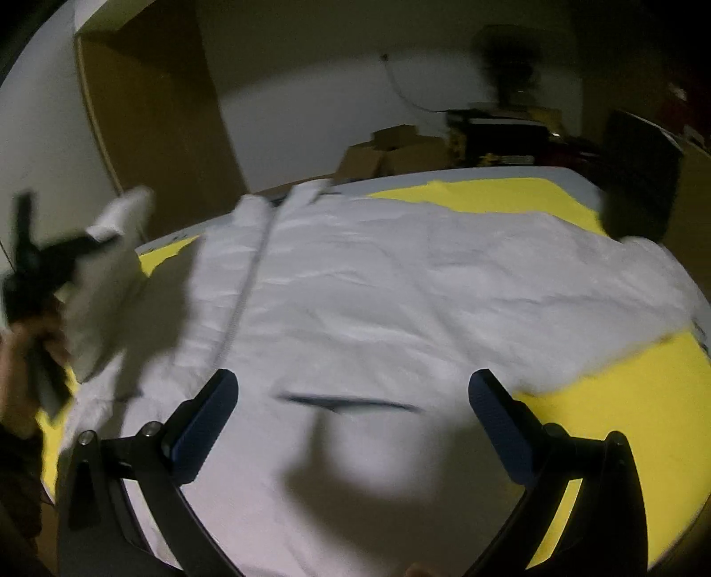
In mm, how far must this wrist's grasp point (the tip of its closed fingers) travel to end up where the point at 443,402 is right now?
76

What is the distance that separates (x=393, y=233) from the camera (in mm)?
333

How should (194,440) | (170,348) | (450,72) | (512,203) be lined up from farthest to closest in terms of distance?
(450,72), (512,203), (170,348), (194,440)

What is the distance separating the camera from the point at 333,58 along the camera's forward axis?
1.264m

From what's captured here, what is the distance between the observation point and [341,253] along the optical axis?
329mm

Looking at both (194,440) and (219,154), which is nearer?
(194,440)

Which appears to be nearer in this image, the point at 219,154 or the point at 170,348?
the point at 170,348

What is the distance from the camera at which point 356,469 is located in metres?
0.135

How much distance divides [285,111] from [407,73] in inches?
33.38

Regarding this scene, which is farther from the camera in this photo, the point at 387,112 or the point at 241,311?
the point at 387,112

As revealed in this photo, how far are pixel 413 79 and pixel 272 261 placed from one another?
67.86 inches

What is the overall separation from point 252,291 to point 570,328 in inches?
13.50

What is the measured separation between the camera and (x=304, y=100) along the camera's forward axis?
4.839 feet

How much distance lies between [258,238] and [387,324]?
29.5 cm

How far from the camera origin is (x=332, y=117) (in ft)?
5.150

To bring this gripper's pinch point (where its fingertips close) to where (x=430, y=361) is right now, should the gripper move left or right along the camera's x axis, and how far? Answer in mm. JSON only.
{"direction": "right", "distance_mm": 53}

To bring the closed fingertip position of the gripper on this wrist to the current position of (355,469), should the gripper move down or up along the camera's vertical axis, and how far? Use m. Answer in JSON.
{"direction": "down", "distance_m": 0.064}

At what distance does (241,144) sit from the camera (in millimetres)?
1690

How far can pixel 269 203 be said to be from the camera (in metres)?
0.495

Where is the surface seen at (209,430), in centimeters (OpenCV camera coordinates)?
(-5.1, 4.8, 7.8)

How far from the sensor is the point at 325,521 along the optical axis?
11.5 centimetres

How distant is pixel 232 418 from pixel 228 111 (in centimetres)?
207.3

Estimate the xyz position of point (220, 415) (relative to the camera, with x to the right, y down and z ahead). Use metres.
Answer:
(-0.051, 0.046, 0.088)

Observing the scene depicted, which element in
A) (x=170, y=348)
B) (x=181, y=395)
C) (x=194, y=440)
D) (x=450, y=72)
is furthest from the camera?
(x=450, y=72)

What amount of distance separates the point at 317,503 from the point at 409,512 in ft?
0.171

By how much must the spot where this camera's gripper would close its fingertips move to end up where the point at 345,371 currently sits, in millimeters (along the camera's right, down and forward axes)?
(-8, 20, 66)

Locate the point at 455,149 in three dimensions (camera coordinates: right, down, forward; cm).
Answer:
(59.0, -85.6, 139.8)
